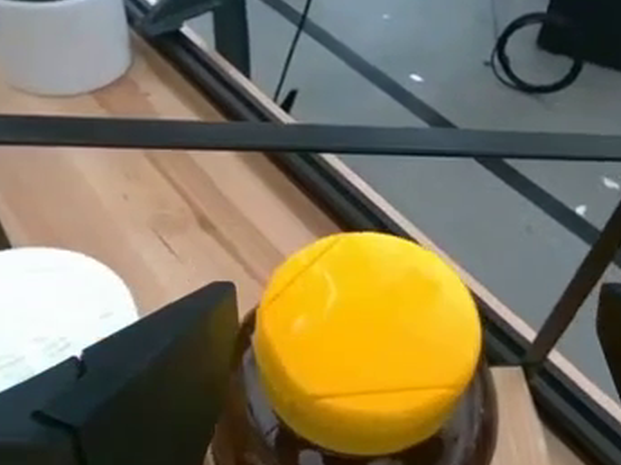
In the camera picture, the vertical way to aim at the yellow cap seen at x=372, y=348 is down.
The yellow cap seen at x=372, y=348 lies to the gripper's left.
